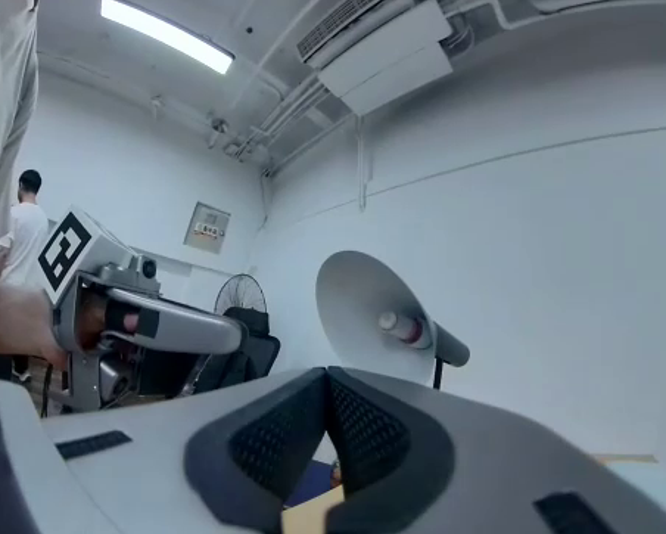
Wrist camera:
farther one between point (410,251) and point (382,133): point (382,133)
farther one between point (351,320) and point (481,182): point (481,182)
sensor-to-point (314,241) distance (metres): 2.03
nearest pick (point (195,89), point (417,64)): point (417,64)
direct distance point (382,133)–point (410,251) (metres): 1.16
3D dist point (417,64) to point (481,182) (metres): 0.93
